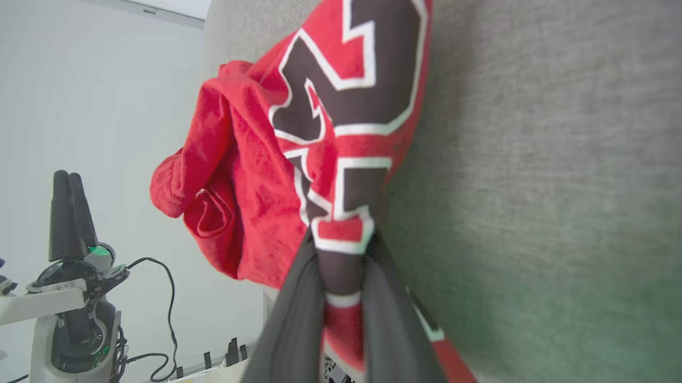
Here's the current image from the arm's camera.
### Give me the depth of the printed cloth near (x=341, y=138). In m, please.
0.079 metres

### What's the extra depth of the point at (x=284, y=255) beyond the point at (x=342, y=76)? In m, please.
0.050 metres

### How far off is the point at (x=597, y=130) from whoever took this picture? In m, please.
0.060 metres

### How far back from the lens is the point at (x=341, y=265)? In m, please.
0.073 metres

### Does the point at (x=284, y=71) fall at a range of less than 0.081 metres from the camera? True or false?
false

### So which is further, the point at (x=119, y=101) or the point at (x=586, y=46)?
the point at (x=119, y=101)

